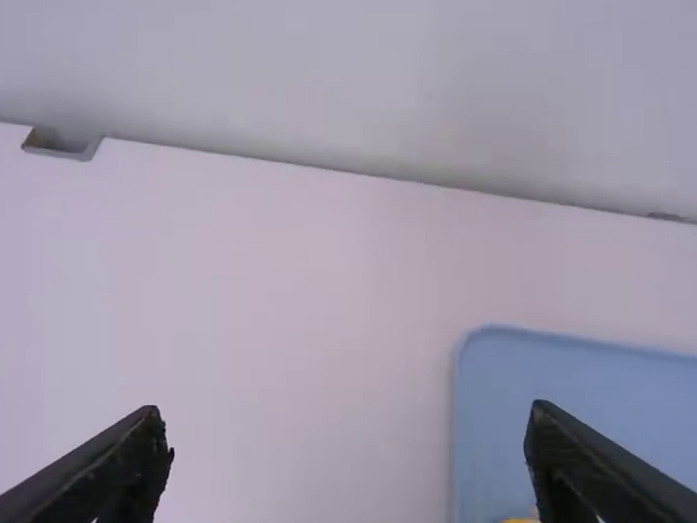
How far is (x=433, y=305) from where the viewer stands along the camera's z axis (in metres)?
0.360

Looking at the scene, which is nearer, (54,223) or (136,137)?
(54,223)

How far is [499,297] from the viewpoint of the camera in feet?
1.215

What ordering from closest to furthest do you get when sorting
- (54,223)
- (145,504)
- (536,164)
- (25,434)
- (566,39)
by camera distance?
(145,504) → (25,434) → (566,39) → (54,223) → (536,164)

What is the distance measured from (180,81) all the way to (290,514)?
34.4cm

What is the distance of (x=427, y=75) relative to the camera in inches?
14.10

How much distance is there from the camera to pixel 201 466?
28.4 centimetres

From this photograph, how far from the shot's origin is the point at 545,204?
0.428m

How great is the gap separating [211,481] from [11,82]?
39.1 centimetres

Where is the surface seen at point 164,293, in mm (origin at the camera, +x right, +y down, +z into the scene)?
(-139, 24, 342)

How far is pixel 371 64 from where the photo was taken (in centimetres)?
35.5

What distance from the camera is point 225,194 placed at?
0.397 meters

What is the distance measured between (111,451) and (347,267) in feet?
0.984

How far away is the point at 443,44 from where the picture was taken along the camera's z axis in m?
0.336

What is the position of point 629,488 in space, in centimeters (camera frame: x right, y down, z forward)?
(3.8, 3.1, 6.1)

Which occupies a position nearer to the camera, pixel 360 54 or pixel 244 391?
pixel 244 391

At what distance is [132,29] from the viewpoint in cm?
35.2

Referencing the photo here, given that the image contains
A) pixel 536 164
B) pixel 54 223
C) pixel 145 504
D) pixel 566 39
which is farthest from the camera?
pixel 536 164

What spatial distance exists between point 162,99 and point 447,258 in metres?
0.287

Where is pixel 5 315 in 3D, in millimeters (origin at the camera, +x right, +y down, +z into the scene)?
(-245, 39, 320)

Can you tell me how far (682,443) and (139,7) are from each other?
50.3 cm

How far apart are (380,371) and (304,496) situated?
9.5 cm

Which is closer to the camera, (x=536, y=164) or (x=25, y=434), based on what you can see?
(x=25, y=434)
